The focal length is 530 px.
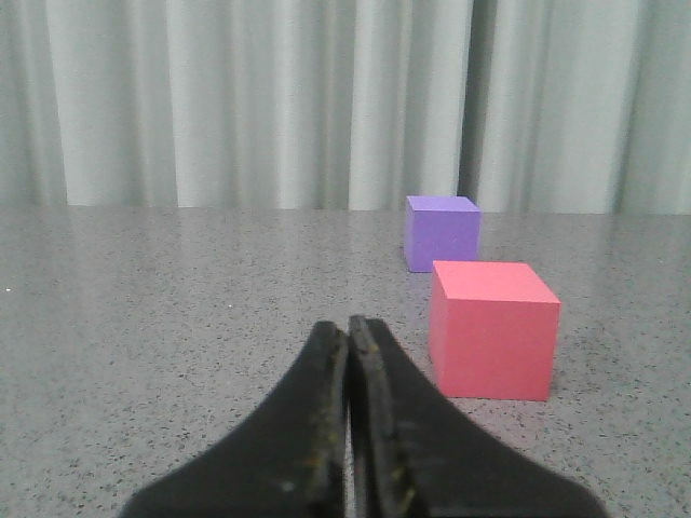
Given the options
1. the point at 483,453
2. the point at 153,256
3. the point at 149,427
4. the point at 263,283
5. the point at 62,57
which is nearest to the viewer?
the point at 483,453

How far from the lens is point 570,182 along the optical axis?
0.717 m

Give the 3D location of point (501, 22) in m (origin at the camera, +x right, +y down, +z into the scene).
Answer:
(0.189, -0.260, 0.651)

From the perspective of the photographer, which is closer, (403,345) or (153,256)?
(403,345)

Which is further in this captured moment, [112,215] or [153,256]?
[112,215]

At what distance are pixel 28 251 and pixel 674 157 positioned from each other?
783mm

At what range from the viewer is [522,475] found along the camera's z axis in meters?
0.063

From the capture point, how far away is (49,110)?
67.9 centimetres

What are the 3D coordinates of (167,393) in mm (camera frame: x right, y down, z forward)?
(-100, 88, 297)

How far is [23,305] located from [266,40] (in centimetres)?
42.3

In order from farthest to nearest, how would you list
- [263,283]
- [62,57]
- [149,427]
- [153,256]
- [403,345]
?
[62,57]
[153,256]
[263,283]
[403,345]
[149,427]

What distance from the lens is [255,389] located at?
302mm

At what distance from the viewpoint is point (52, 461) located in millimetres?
244

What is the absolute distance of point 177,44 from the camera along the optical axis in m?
0.646

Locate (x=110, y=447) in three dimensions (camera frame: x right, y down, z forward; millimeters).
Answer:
(-112, 101, 255)

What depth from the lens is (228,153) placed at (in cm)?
71.4

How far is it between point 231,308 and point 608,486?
0.271 meters

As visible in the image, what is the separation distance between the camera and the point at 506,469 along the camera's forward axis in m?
0.064

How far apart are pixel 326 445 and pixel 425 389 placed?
0.076 feet

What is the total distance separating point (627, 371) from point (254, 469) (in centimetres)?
32.8

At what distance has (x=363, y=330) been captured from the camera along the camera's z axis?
113 mm

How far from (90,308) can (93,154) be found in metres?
0.352
